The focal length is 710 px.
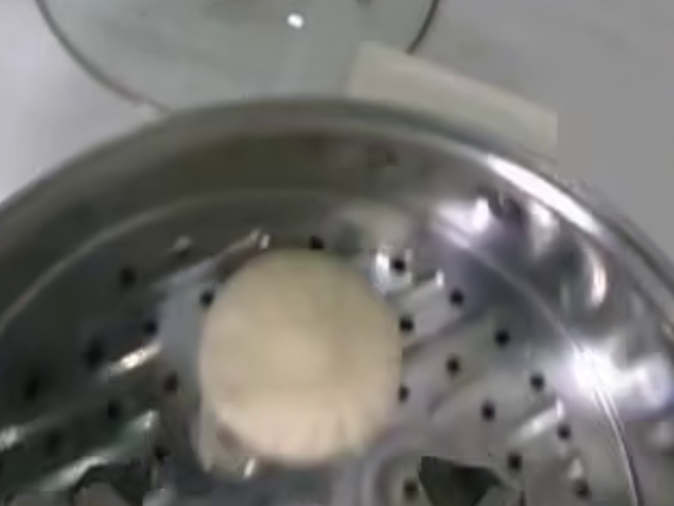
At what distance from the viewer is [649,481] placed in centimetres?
26.9

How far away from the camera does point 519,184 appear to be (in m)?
0.240

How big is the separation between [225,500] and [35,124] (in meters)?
0.280

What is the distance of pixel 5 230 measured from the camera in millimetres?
202

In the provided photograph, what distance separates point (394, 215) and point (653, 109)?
0.305 m

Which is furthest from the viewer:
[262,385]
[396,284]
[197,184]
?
[396,284]

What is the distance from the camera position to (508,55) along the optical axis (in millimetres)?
503

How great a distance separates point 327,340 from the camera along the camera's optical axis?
23.9 cm

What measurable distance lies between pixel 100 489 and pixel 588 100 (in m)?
0.440

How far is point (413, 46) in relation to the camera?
489 millimetres

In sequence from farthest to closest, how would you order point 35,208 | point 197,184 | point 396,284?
point 396,284 → point 197,184 → point 35,208

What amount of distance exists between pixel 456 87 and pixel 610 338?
10.7 cm

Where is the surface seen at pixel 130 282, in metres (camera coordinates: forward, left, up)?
(0.275, 0.083, -0.012)

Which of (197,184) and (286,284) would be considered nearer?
(286,284)

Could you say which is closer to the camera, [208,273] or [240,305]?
[240,305]

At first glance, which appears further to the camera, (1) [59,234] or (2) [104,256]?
(2) [104,256]

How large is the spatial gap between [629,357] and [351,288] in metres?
0.103

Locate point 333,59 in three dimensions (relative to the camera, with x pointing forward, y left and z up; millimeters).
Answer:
(474, 4, 125)

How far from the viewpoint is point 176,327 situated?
274 millimetres

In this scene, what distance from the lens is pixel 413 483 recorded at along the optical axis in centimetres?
27.8

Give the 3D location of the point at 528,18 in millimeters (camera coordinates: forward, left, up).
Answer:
(512, -128, 159)

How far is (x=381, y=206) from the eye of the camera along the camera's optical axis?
292mm

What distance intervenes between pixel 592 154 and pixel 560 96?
45 millimetres
